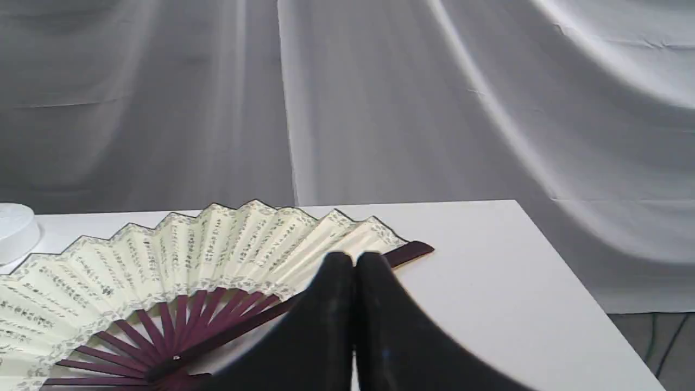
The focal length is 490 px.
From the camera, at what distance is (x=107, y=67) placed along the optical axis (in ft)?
4.81

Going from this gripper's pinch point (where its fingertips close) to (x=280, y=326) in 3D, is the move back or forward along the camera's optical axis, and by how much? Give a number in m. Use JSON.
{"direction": "back", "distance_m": 0.040}

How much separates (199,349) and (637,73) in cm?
139.9

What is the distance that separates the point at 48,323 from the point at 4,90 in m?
1.33

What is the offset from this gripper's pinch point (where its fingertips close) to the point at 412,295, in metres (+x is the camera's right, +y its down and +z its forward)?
(0.062, 0.101, 0.379)

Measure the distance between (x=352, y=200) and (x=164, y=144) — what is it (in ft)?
1.97

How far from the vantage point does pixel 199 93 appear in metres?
1.47

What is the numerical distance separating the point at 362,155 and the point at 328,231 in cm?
86.5

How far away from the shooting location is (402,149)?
1.46 metres

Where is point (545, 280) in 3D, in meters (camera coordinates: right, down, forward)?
(0.203, 0.119, 0.517)

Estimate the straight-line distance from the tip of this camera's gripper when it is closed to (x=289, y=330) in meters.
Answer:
0.04

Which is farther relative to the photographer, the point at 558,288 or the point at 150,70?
the point at 150,70

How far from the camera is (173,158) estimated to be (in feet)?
5.00

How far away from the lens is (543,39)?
135.7cm

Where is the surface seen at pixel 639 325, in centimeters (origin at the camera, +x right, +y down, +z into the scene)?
(89.2, 49.2, 153.3)

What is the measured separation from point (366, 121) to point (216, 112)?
0.45 metres

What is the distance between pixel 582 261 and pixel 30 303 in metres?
1.47

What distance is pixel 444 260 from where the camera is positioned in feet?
1.84

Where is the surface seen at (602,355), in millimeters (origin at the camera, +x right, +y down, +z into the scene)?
(209, 157, 413)

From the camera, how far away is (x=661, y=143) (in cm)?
142.8

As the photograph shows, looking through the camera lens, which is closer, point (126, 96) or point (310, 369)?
point (310, 369)

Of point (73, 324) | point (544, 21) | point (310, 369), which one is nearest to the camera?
point (310, 369)

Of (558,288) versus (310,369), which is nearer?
(310,369)

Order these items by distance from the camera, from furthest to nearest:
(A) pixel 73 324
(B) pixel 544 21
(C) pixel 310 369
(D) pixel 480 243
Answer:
(B) pixel 544 21 > (D) pixel 480 243 > (A) pixel 73 324 > (C) pixel 310 369

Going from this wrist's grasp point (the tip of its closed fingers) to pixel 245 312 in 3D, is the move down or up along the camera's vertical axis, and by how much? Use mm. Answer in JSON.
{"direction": "down", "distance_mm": 105}

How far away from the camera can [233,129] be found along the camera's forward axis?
1.49 m

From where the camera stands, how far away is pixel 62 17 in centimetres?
144.0
